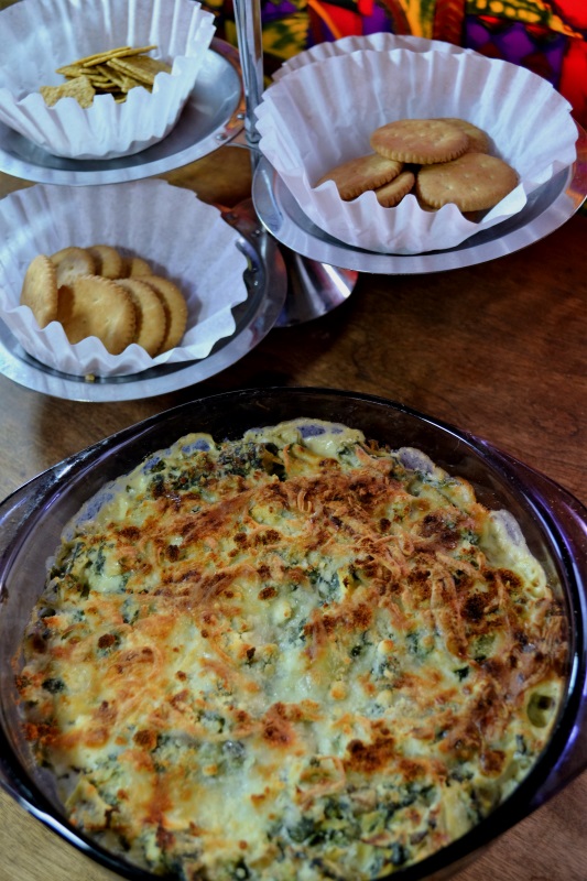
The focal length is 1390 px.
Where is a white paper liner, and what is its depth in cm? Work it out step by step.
Pixel: (402, 90)
Endpoints: (259, 145), (576, 128)
Span in pixels = sqrt((576 - 259)**2 + (145 - 128)**2) = 317 px
Physical span ~ 17.0 cm
Distance = focal length * physical span / span in pixels = 1390 * 17.0 / 317 = 74.5 cm
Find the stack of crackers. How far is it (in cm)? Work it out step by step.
Pixel: (428, 166)
Endpoints: (323, 175), (514, 171)
Span in pixels = sqrt((514 - 323)**2 + (175 - 171)**2) = 191 px
Physical span ~ 9.7 cm
Distance = focal length * physical span / span in pixels = 1390 * 9.7 / 191 = 70.6 cm
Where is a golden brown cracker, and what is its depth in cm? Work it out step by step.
Pixel: (467, 182)
Endpoints: (416, 186), (517, 177)
Span in pixels = sqrt((517 - 416)**2 + (186 - 177)**2) = 101 px
Physical span ~ 5.0 cm
Distance = focal length * physical span / span in pixels = 1390 * 5.0 / 101 = 68.8 cm
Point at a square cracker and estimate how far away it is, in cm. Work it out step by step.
Pixel: (69, 91)
Endpoints: (41, 94), (95, 90)
Span in pixels = sqrt((95 - 41)**2 + (94 - 90)**2) = 54 px
Physical span ~ 2.9 cm
Distance = focal length * physical span / span in pixels = 1390 * 2.9 / 54 = 74.6 cm
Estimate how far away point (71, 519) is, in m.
0.617
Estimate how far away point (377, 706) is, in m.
0.561
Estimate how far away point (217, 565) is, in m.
0.601
